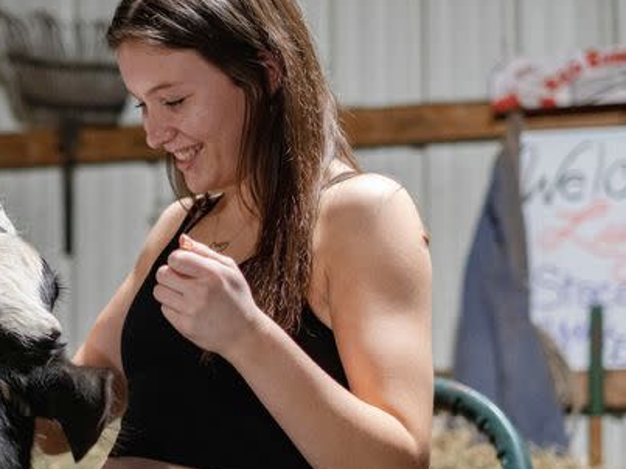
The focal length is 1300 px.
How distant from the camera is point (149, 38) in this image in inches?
63.8

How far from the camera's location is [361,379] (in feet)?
4.93

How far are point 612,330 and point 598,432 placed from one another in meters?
0.45

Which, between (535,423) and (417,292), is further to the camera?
(535,423)

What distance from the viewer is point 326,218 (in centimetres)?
157

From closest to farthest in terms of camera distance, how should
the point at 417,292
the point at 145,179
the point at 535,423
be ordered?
the point at 417,292, the point at 535,423, the point at 145,179

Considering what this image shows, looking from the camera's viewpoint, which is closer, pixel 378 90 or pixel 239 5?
pixel 239 5

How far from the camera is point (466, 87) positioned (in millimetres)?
5775

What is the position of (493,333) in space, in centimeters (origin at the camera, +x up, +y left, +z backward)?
(-40, -72, -530)

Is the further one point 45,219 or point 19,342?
point 45,219

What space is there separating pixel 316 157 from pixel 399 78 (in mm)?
4283

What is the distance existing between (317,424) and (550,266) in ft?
13.6

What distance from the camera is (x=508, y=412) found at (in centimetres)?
511

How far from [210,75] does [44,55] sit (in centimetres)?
464

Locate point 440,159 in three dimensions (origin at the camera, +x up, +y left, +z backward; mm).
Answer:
(326, -550, -5685)

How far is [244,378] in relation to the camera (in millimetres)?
1440

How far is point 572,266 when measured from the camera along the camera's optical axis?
5.42 meters

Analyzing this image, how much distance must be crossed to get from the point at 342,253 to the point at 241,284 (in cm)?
22

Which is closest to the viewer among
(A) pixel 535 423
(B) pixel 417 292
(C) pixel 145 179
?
(B) pixel 417 292

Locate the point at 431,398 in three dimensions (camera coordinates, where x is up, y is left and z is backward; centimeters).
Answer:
(-19, -14, -153)

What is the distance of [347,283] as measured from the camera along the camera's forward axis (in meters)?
1.53

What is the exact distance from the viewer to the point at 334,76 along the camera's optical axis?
19.3 ft

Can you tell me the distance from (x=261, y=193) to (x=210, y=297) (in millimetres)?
317
